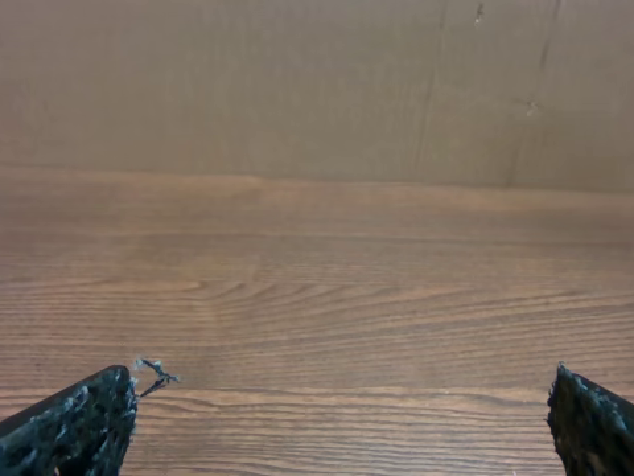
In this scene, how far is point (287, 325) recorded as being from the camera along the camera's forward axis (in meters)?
0.35

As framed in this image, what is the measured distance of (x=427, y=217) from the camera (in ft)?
1.74

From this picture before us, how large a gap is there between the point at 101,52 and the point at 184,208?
225 mm

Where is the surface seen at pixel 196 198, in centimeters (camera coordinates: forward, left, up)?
(55.4, 15.1, 4.9)

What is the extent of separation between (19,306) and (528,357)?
0.42 meters

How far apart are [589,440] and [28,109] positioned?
2.285 feet

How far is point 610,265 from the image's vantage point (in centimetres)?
44.8

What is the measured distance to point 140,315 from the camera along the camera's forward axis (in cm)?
36.1

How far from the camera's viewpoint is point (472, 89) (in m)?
0.56

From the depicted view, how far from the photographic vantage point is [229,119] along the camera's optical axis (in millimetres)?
589

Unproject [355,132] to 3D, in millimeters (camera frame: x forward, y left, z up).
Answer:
(594, -55, 146)

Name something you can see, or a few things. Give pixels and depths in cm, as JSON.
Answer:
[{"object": "cardboard wall", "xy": [320, 79], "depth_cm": 56.2}]

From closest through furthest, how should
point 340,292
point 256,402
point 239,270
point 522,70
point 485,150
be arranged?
1. point 256,402
2. point 340,292
3. point 239,270
4. point 522,70
5. point 485,150

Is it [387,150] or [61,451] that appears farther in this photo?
[387,150]

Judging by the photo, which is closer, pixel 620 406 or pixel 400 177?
pixel 620 406

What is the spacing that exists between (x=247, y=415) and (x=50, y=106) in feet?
1.69

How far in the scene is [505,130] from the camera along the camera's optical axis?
58.8 centimetres

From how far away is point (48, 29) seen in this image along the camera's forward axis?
1.771ft
